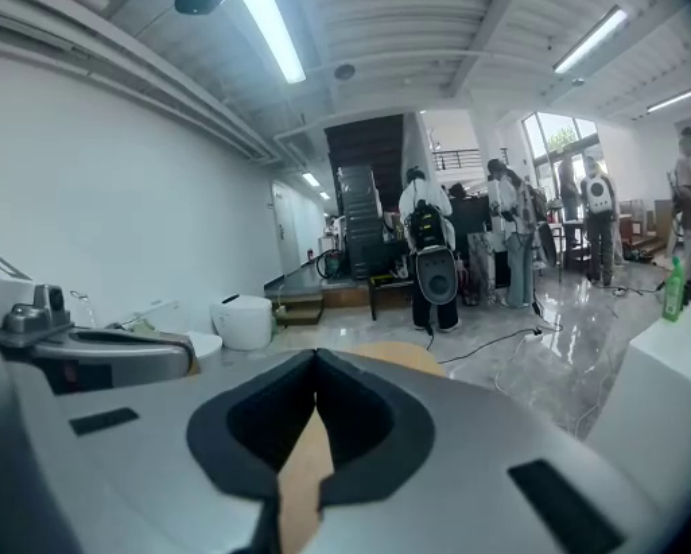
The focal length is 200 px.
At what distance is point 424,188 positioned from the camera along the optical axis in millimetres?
1607

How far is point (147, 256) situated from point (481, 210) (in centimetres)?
386.2

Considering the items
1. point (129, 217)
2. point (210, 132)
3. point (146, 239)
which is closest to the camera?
point (129, 217)

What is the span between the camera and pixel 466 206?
8.544ft

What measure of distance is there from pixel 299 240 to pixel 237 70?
392.4cm

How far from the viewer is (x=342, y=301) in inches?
108.97

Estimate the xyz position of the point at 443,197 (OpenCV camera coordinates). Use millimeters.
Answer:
(851, -651, 1591)

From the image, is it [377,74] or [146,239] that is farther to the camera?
[377,74]

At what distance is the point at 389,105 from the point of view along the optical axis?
2121mm

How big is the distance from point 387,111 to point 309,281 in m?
2.901

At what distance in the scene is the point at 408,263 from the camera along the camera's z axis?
7.967 feet

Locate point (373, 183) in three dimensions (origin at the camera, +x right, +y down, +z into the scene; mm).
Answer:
(420, -1282, 2657)

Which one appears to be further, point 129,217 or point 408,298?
point 408,298

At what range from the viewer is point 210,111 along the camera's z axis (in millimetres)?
1368

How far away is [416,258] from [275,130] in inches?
105.76

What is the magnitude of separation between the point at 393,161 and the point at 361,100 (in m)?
1.361

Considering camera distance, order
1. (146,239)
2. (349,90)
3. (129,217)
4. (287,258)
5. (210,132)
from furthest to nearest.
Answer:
(287,258), (349,90), (210,132), (146,239), (129,217)

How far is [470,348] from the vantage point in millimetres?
1498

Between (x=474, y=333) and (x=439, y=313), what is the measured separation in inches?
14.31

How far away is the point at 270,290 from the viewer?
3049mm

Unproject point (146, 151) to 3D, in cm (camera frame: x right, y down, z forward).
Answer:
(-163.4, -101.7, 99.9)

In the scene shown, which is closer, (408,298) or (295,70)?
(295,70)

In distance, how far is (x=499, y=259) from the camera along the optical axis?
2080 mm
